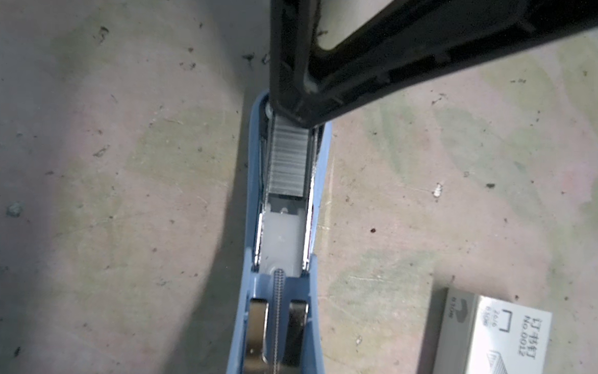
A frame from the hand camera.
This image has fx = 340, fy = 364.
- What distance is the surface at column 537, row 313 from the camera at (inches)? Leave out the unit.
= 4.6
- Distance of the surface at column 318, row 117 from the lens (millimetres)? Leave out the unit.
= 101
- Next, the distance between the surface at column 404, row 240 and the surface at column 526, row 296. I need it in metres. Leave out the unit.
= 0.057
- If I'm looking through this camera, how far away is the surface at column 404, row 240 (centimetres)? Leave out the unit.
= 12.9
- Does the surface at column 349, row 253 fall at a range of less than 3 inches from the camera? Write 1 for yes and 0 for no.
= 0
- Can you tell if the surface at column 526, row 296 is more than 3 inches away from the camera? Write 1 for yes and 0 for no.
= 1
